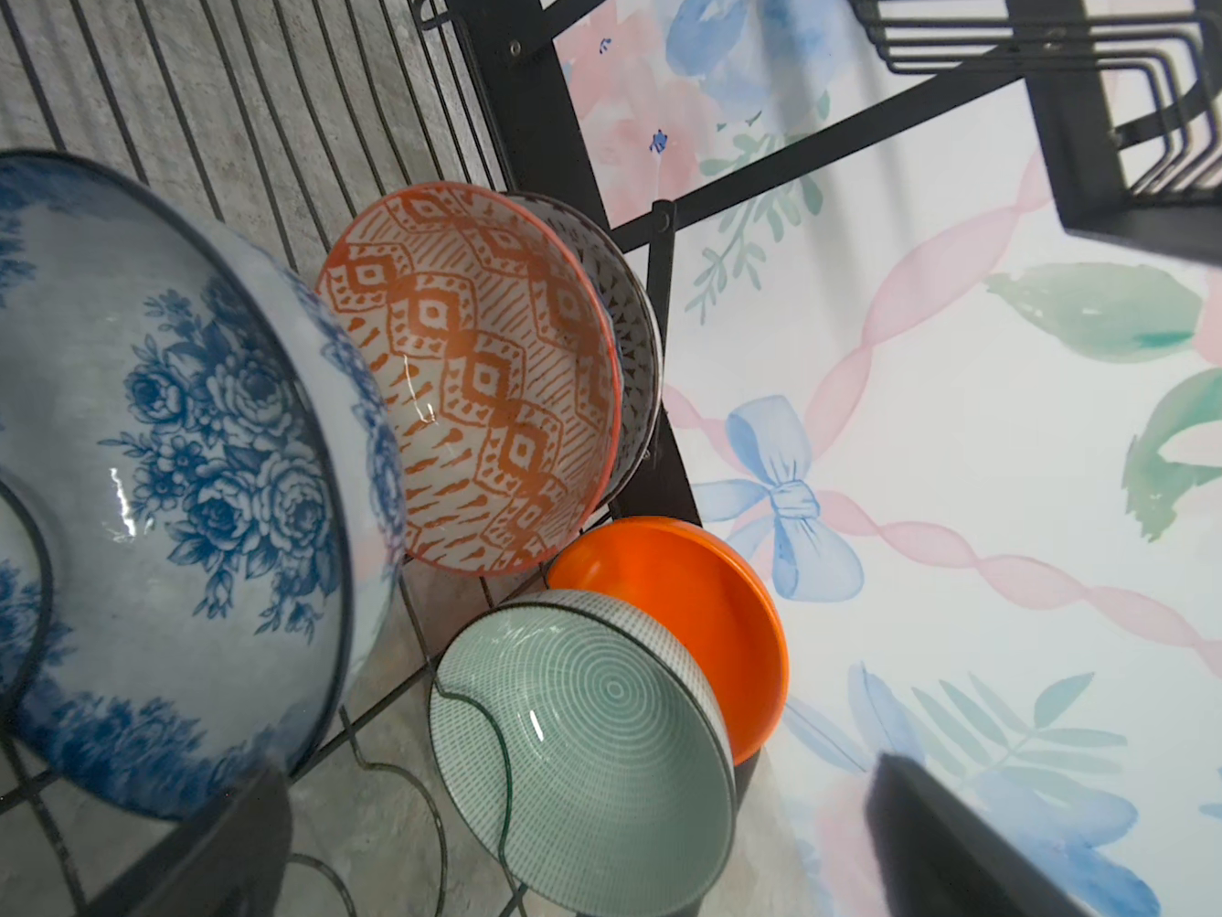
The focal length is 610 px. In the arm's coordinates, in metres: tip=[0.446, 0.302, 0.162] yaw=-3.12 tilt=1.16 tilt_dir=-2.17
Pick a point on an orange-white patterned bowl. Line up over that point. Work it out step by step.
Orange-white patterned bowl: at (455, 289)
Where the gripper would land: (165, 752)
Offset right in the picture ≈ 0.045 m
Offset up in the picture ≈ 0.147 m
Picture right, in the arm's axes = (cos(yaw), sin(yaw)) = (cos(-3.12), sin(-3.12)) = (-1.000, -0.022)
Picture up, in the arm's axes = (-sin(yaw), cos(yaw)) = (0.022, -1.000)
Move = offset right · picture right + offset up · picture up = 0.045 · (-1.000, -0.022) + 0.147 · (0.022, -1.000) = (-0.042, -0.148) m
Goal = tip + move = (0.446, 0.302) + (-0.042, -0.148) = (0.404, 0.154) m
Distance to move = √((-0.042)² + (-0.148)²) = 0.154 m
Already lined up (within 0.02 m)? 0.154 ≥ 0.02, so no
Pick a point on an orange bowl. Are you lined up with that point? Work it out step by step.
Orange bowl: at (656, 563)
Where the gripper would land: (165, 752)
Offset right in the picture ≈ 0.151 m
Offset up in the picture ≈ 0.064 m
Picture right, in the arm's axes = (cos(yaw), sin(yaw)) = (cos(-3.12), sin(-3.12)) = (-1.000, -0.022)
Picture up, in the arm's axes = (-sin(yaw), cos(yaw)) = (0.022, -1.000)
Move = offset right · picture right + offset up · picture up = 0.151 · (-1.000, -0.022) + 0.064 · (0.022, -1.000) = (-0.150, -0.067) m
Goal = tip + move = (0.446, 0.302) + (-0.150, -0.067) = (0.296, 0.235) m
Distance to move = √((-0.150)² + (-0.067)²) = 0.164 m
Lined up (within 0.02 m)? 0.164 ≥ 0.02, so no
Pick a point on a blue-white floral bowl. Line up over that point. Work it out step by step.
Blue-white floral bowl: at (95, 342)
Where the gripper would land: (165, 752)
Offset right in the picture ≈ -0.051 m
Offset up in the picture ≈ 0.084 m
Picture right, in the arm's axes = (cos(yaw), sin(yaw)) = (cos(-3.12), sin(-3.12)) = (-1.000, -0.022)
Picture up, in the arm's axes = (-sin(yaw), cos(yaw)) = (0.022, -1.000)
Move = offset right · picture right + offset up · picture up = -0.051 · (-1.000, -0.022) + 0.084 · (0.022, -1.000) = (0.053, -0.083) m
Goal = tip + move = (0.446, 0.302) + (0.053, -0.083) = (0.499, 0.219) m
Distance to move = √(0.053² + (-0.083)²) = 0.098 m
Already lined up (within 0.02 m)? 0.098 ≥ 0.02, so no
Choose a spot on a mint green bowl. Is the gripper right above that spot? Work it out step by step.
Mint green bowl: at (589, 685)
Where the gripper would land: (165, 752)
Offset right in the picture ≈ 0.116 m
Offset up in the picture ≈ 0.017 m
Picture right, in the arm's axes = (cos(yaw), sin(yaw)) = (cos(-3.12), sin(-3.12)) = (-1.000, -0.022)
Picture up, in the arm's axes = (-sin(yaw), cos(yaw)) = (0.022, -1.000)
Move = offset right · picture right + offset up · picture up = 0.116 · (-1.000, -0.022) + 0.017 · (0.022, -1.000) = (-0.116, -0.020) m
Goal = tip + move = (0.446, 0.302) + (-0.116, -0.020) = (0.330, 0.282) m
Distance to move = √((-0.116)² + (-0.020)²) = 0.118 m
Lined up (within 0.02 m)? 0.118 ≥ 0.02, so no
